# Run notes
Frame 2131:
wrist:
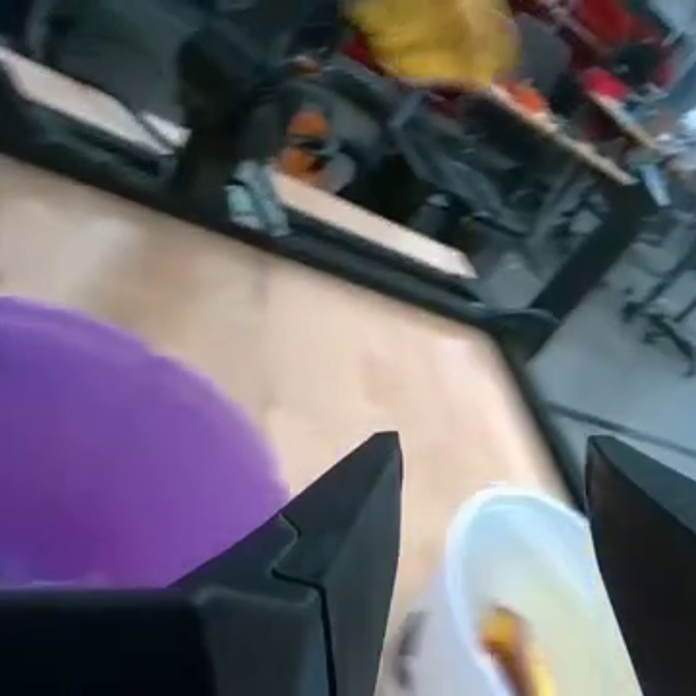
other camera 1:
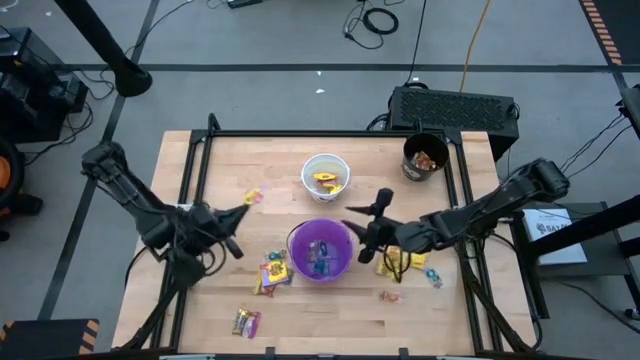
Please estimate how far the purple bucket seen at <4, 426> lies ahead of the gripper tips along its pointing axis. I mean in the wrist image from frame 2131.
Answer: 121 mm
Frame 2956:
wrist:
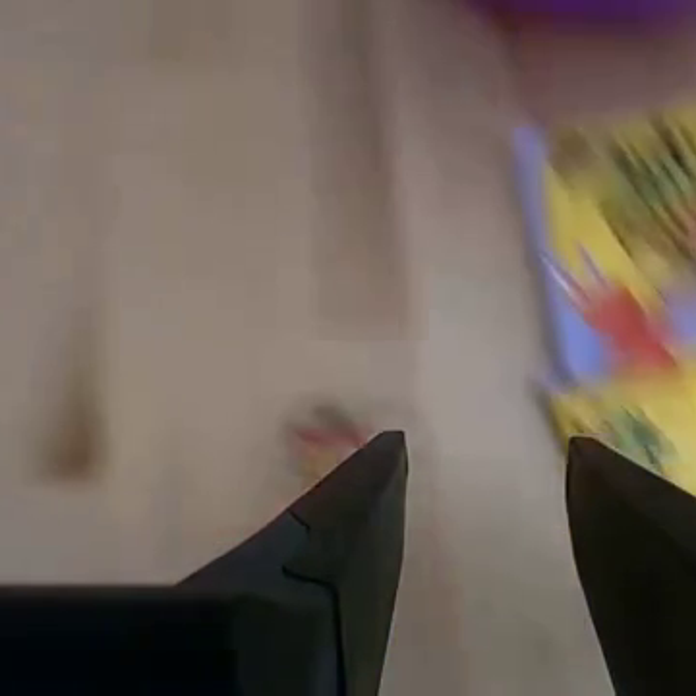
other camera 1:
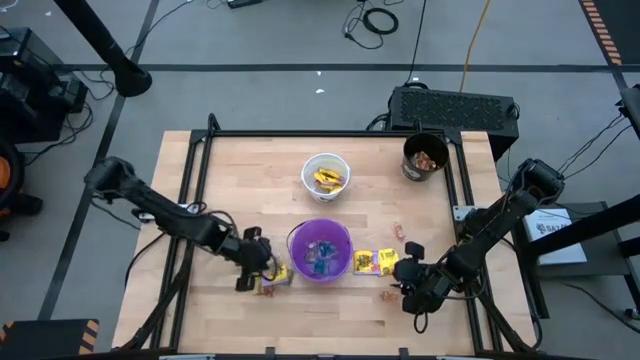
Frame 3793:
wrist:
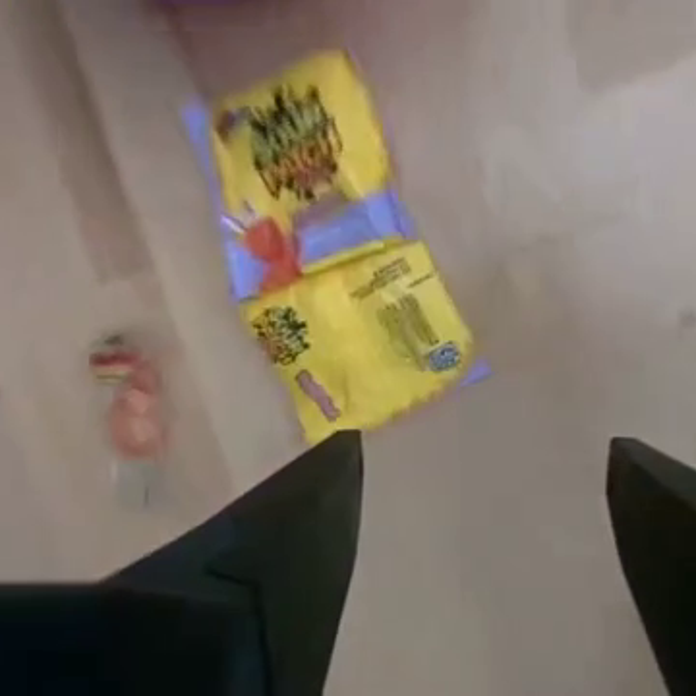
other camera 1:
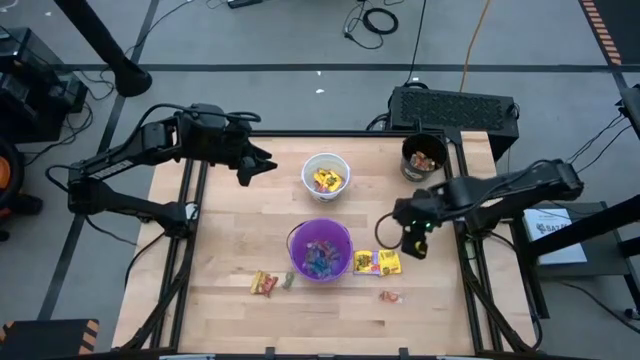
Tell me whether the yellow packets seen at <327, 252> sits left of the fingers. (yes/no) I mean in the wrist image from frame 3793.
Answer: Yes
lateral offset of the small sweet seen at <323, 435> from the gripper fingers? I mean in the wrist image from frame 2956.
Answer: Left 40 mm
